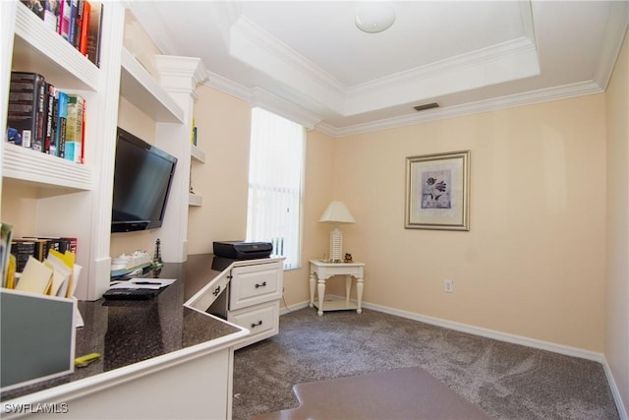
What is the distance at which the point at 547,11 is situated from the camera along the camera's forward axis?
177cm

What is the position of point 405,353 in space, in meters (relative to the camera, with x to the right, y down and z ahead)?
(0.73, 1.16, 2.46)

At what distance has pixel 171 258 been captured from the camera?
218cm

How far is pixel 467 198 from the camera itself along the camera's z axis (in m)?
3.07

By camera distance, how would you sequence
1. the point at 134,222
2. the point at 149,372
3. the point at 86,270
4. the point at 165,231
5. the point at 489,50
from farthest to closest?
1. the point at 489,50
2. the point at 165,231
3. the point at 134,222
4. the point at 86,270
5. the point at 149,372

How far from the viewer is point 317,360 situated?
2264 millimetres

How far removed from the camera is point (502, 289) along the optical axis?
2.86 metres

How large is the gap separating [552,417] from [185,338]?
6.76ft

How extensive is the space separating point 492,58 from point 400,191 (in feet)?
4.98

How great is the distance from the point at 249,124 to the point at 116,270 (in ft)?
6.21

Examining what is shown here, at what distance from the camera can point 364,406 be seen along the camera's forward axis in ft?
2.56

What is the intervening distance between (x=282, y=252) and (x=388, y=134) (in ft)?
6.18

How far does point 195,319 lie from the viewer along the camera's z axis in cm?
100

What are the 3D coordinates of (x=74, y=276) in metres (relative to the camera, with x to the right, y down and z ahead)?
(-0.64, 0.18, 0.81)

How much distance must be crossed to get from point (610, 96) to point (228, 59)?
9.57 ft

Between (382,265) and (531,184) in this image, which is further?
(382,265)

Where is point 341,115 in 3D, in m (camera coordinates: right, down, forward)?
(0.31, -1.09, 3.52)

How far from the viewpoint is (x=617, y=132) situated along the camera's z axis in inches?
80.2

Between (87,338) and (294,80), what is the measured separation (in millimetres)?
2617

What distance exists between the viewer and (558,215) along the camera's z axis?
2.62 m

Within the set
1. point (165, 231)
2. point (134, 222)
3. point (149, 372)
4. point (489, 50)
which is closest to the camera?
point (149, 372)

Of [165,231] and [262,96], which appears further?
[262,96]

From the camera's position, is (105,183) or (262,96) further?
(262,96)
